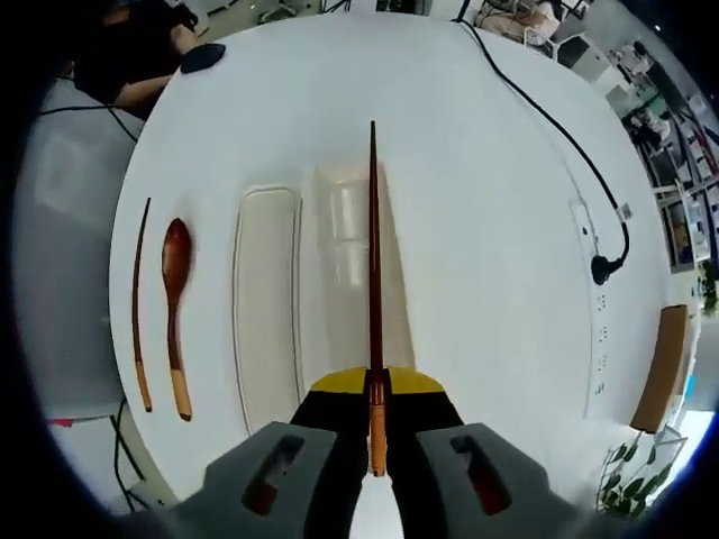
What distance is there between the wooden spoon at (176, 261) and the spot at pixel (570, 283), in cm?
Roughly 37.9 centimetres.

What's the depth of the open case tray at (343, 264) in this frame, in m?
Roughly 0.169 metres.

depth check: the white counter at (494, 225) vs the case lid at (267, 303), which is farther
The white counter.

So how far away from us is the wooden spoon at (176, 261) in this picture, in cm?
Roughly 14.9 centimetres.

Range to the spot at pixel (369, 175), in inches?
Roughly 7.2 inches.

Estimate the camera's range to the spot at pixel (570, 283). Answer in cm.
Roughly 18.9 centimetres.

